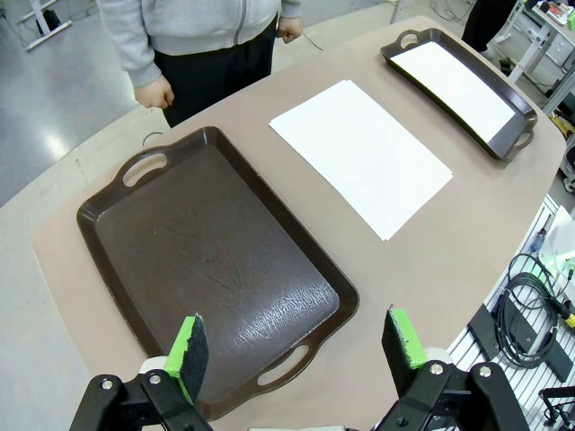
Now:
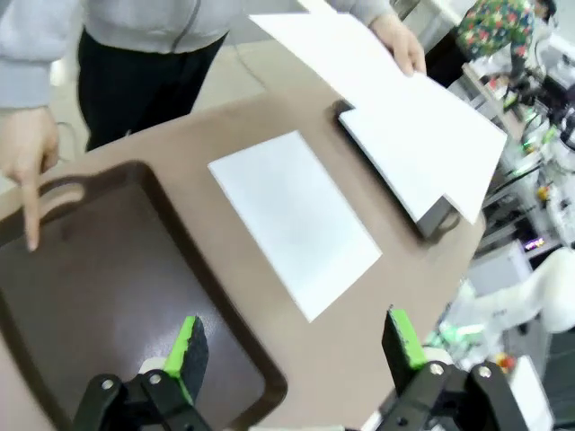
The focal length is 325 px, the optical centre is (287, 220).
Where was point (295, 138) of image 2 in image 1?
[348, 85]
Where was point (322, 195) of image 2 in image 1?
[384, 129]
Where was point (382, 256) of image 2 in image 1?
[453, 177]
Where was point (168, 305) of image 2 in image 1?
[246, 236]
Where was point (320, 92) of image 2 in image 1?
[370, 43]
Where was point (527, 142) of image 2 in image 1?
out of view
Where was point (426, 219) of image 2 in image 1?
[498, 139]
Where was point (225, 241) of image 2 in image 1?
[294, 179]
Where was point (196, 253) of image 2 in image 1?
[265, 188]
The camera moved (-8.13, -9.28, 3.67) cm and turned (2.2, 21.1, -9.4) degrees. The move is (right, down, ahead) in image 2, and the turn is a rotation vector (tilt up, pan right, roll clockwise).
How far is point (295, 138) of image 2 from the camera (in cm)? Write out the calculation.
Match in image 1: (348, 85)
Lens distortion: too large to triangulate
Depth ≈ 62.4 cm
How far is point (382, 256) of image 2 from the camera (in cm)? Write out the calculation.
Match in image 1: (453, 177)
Lens distortion: too large to triangulate
Depth ≈ 61.1 cm
